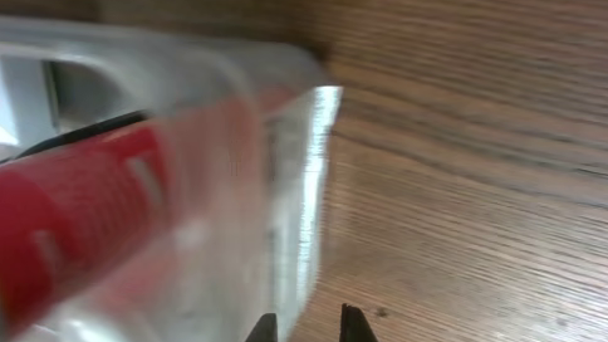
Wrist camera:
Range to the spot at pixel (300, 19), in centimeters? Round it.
Roughly 16 cm.
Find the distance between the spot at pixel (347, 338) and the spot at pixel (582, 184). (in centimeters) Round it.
~11 cm
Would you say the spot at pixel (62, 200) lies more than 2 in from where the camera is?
yes
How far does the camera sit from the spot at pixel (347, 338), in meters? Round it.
Maybe 0.08 m.
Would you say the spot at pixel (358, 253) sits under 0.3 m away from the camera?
yes
